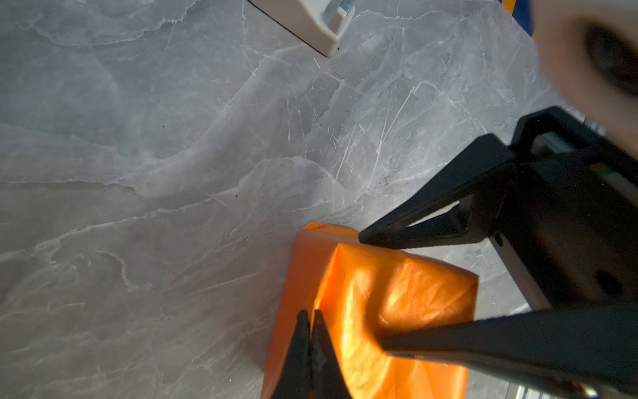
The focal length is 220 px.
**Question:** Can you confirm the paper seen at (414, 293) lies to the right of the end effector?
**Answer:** yep

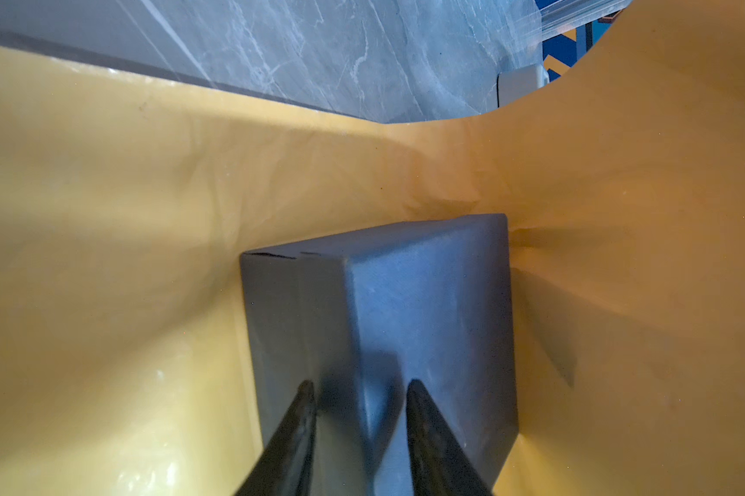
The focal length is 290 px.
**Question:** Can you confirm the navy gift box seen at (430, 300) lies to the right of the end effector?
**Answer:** yep

